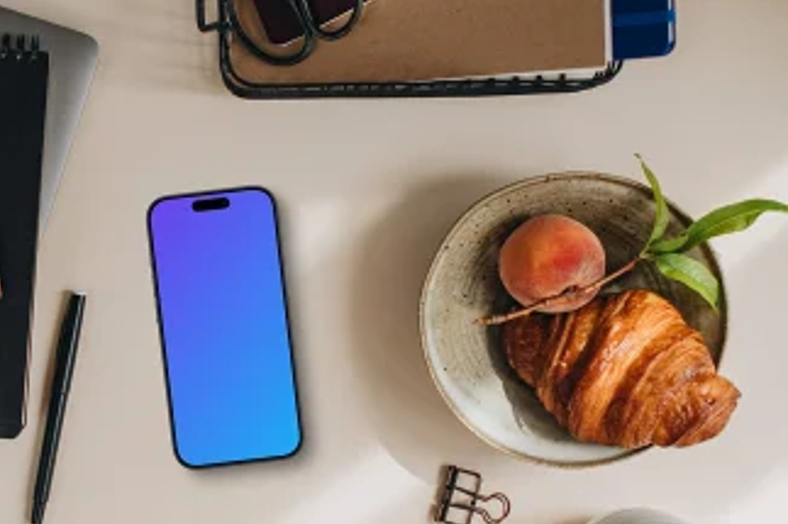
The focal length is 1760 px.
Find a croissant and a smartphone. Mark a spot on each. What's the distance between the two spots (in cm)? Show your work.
Croissant: at (623, 374), depth ~ 89.9 cm
Smartphone: at (225, 327), depth ~ 98.8 cm
Gap across the image ~ 20.2 cm
Depth gap = 98.8 - 89.9 = 8.9 cm
Total distance = sqrt(gap across the image**2 + depth gap**2) = sqrt(20.2**2 + 8.9**2) = 22.1 cm
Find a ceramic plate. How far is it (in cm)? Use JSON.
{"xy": [484, 296], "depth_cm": 95.9}
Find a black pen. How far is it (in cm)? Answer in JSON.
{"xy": [57, 403], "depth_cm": 97.9}
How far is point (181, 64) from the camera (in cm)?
97.0
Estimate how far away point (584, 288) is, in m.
0.907
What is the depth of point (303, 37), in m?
0.946
